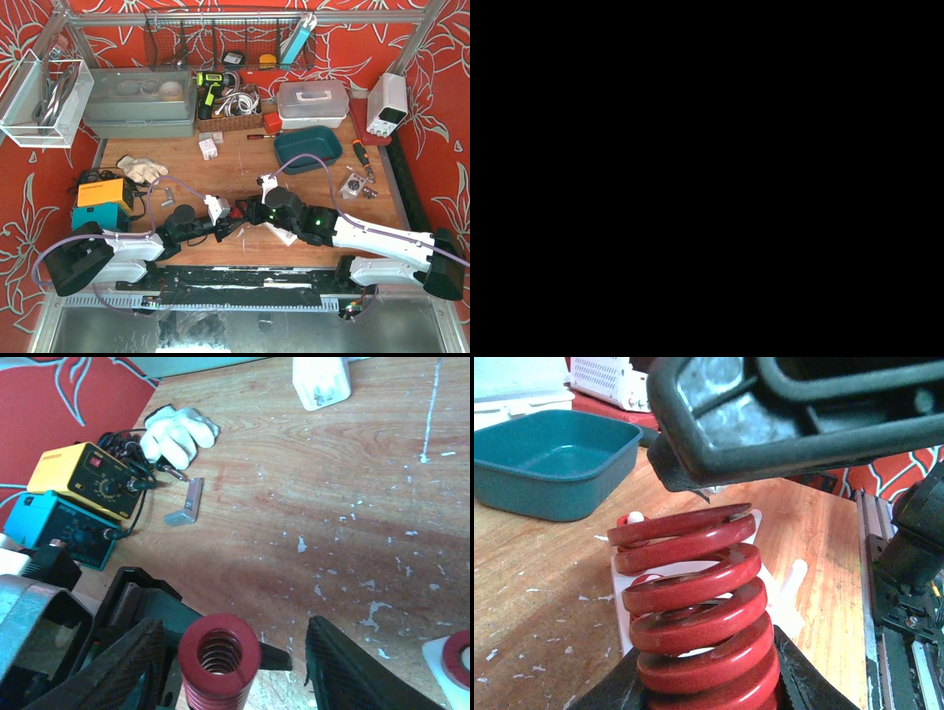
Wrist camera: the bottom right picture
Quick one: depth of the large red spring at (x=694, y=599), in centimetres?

6.3 centimetres

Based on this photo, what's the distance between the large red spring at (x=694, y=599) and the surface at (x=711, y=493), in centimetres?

42.2 centimetres

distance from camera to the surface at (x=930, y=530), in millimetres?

294 millimetres

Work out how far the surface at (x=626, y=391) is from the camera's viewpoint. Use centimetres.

58.9 centimetres

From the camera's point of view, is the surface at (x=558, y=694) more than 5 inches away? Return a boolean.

true

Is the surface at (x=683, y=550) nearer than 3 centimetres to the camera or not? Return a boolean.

false

